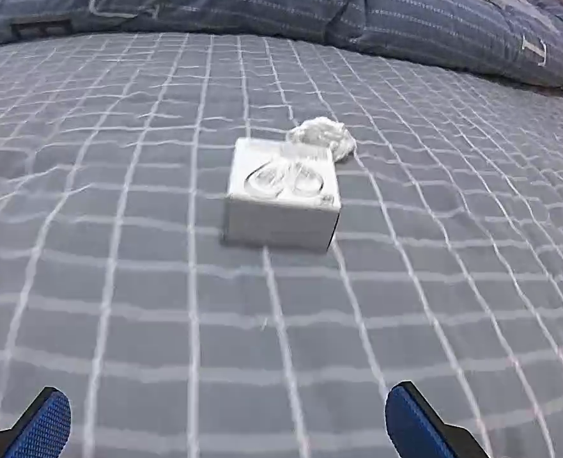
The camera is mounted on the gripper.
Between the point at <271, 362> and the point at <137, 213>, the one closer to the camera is the point at <271, 362>.
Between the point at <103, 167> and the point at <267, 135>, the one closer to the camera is the point at <103, 167>.
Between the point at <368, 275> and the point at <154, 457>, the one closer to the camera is the point at <154, 457>.
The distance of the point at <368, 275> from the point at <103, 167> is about 219 millimetres.
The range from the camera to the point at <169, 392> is 166 millimetres.
